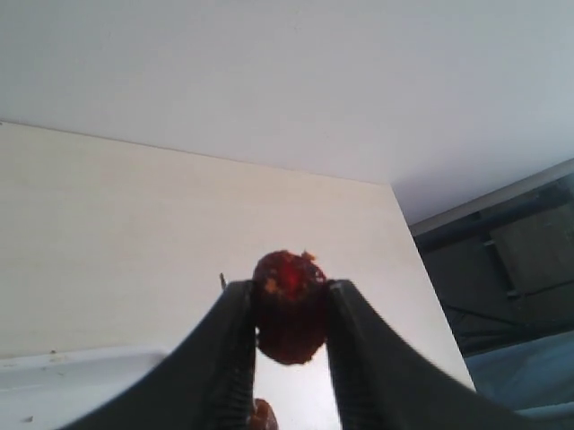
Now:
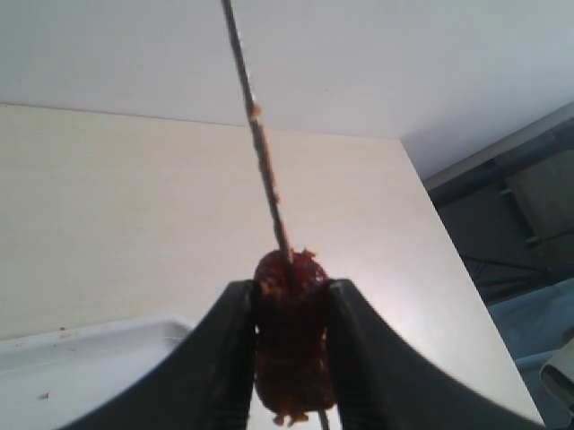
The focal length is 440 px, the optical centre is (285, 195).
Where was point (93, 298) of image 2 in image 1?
[85, 323]
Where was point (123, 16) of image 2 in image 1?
[147, 56]
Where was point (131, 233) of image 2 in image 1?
[128, 260]
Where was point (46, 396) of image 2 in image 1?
[30, 419]
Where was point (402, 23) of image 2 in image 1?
[403, 82]
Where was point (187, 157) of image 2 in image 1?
[189, 188]
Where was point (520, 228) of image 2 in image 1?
[501, 281]
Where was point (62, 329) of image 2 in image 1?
[52, 352]
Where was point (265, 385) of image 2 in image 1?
moved
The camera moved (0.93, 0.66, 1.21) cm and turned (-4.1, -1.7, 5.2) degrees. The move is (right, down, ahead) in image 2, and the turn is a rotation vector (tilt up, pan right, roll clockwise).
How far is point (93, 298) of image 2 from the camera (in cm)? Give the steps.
Match in image 1: (85, 323)
Lens distortion: small
With the camera's turn undone = (85, 323) rotated by (4.1, 1.7, -5.2) degrees = (115, 305)
Parallax in x = 115 - 93 = 22 px
Pixels from centre = 115 - 285 = -170 px
Depth = (focal length * move right - pixels from centre * move ahead) / parallax = (440 * 0.93 - (-170) * 1.21) / 22 = (409.2 - (-205.7)) / 22 = 614.9 / 22 = 27.9 cm
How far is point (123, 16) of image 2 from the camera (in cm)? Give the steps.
Match in image 1: (147, 56)
Lens distortion: small
With the camera's turn undone = (147, 56) rotated by (4.1, 1.7, -5.2) degrees = (144, 35)
Parallax in x = 144 - 123 = 21 px
Pixels from centre = 144 - 285 = -141 px
Depth = (focal length * move right - pixels from centre * move ahead) / parallax = (440 * 0.93 - (-141) * 1.21) / 21 = (409.2 - (-170.61)) / 21 = 579.81 / 21 = 27.6 cm
